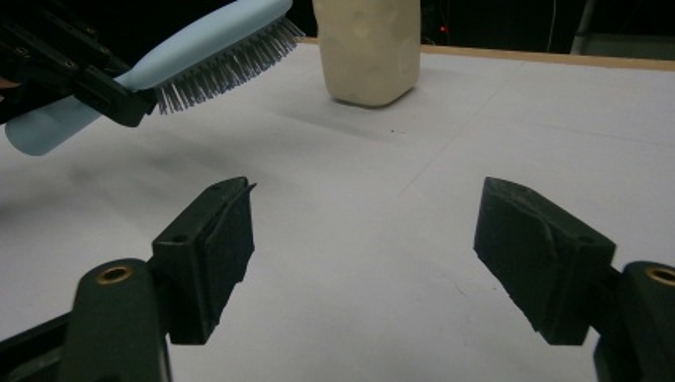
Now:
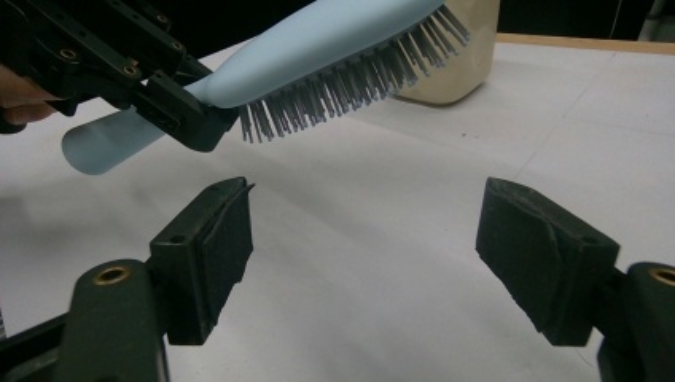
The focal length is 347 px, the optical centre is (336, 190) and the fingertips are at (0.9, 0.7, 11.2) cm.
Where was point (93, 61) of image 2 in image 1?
[40, 56]
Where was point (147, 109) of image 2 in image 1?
[83, 92]
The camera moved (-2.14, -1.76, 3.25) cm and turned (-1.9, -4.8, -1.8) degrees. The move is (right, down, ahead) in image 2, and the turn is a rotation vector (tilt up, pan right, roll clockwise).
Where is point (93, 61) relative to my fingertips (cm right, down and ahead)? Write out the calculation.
Match in image 1: (40, 56)
Lens distortion: small, but the parallax is too slight for a reliable depth
Depth ≈ 14.5 cm
Right of the camera ≈ -10.3 cm
Down from the camera ≈ -5.5 cm
From the fingertips = (right, down, depth) - fingertips = (-10.3, -5.5, 14.5) - (0.9, 0.7, 11.2) = (-11.2, -6.2, 3.3) cm
Would closing now pinch that exact spot? no
